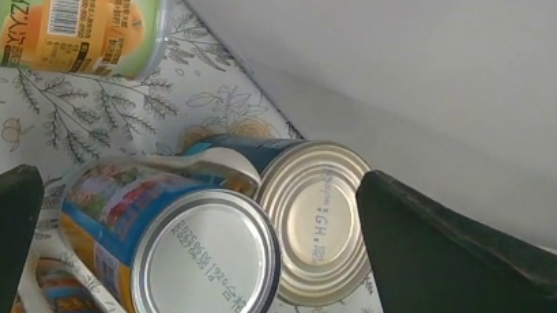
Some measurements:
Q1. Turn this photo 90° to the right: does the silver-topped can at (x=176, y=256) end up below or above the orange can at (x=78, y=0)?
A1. below

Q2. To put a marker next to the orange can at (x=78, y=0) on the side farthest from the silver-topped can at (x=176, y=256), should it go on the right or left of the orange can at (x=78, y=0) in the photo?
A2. left

